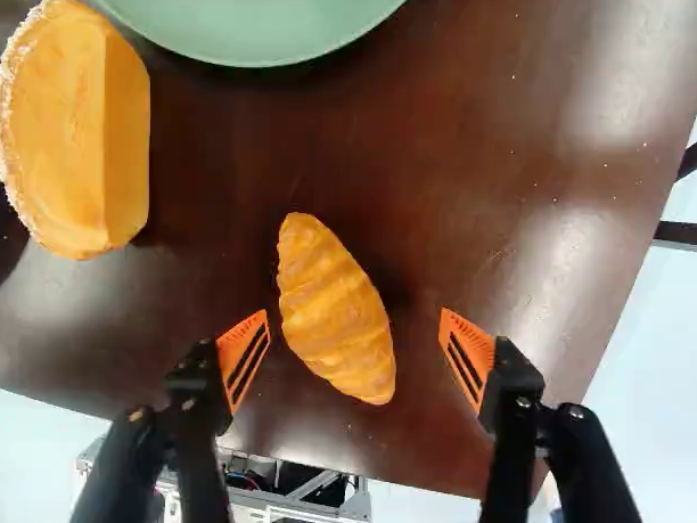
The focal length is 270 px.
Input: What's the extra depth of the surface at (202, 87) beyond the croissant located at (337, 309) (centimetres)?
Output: ~2.5 cm
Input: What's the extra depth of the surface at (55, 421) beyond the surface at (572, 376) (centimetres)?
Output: ~88.3 cm
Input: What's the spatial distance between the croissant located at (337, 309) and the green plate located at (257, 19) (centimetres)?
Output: ~18.2 cm
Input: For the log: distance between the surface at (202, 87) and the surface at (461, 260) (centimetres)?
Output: ~21.1 cm
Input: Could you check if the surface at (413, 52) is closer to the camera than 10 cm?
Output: no
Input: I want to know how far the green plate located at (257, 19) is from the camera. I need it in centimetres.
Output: ~16.8 cm
